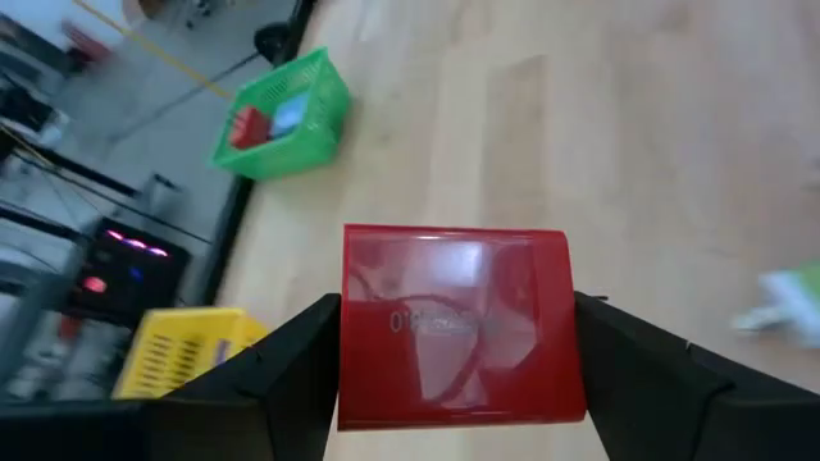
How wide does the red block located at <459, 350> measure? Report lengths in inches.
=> roughly 2.1 inches
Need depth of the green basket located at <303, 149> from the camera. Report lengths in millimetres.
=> Looks like 398 millimetres.
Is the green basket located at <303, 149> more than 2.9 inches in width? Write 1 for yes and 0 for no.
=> 1
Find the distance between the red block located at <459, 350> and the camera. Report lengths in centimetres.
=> Around 9.2 centimetres.
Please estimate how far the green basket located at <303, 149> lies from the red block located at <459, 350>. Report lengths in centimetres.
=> Looks like 34.5 centimetres.
